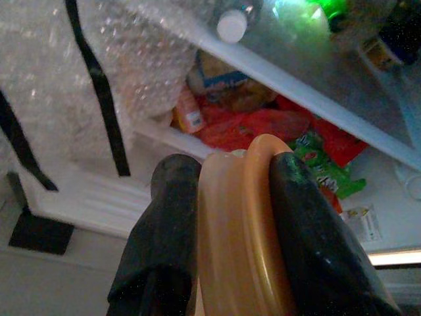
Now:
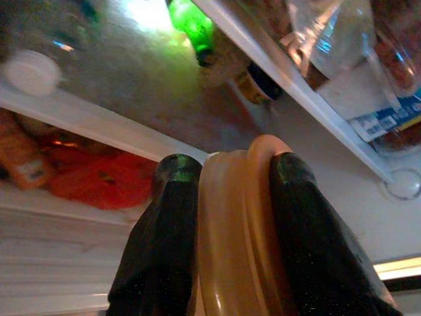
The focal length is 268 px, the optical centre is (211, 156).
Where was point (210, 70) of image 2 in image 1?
[341, 35]
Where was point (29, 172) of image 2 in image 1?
[192, 119]
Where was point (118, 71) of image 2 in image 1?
[267, 34]
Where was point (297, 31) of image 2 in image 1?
out of view
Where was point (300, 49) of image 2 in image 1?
out of view
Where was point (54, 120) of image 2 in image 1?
[232, 63]
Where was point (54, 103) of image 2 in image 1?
[233, 51]
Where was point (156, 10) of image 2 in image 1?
out of view
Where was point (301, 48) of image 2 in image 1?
out of view
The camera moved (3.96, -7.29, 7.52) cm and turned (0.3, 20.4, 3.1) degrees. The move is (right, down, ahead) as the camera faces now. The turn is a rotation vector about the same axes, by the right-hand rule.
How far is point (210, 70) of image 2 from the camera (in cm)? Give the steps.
In image 1: (341, 35)
Lens distortion: small
With the camera's turn undone = (341, 35) rotated by (-0.3, -20.4, -3.1) degrees = (231, 44)
Shift in y = 44 - 70 = -26 px
Pixels from centre = 44 - 156 = -112 px
Depth = (focal length × move down - pixels from centre × move ahead) / shift = (268 × (-7.29) - (-112) × 7.52) / (-26) = (-1953.72 - (-842.24)) / (-26) = -1111.48 / (-26) = 42.7 cm
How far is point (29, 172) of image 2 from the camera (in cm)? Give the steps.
In image 1: (192, 119)
Lens distortion: small
With the camera's turn undone = (192, 119) rotated by (-0.3, -20.4, -3.1) degrees = (87, 121)
Shift in x = 87 - 29 = 58 px
Pixels from centre = 87 - 211 = -124 px
Depth = (focal length × move right - pixels from centre × move ahead) / shift = (268 × 3.96 - (-124) × 7.52) / 58 = (1061.28 - (-932.48)) / 58 = 1993.76 / 58 = 34.4 cm
